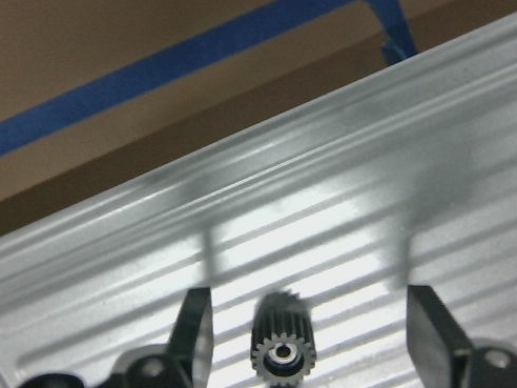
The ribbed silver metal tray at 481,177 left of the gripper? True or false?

False.

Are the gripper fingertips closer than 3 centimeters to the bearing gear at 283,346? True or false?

True.

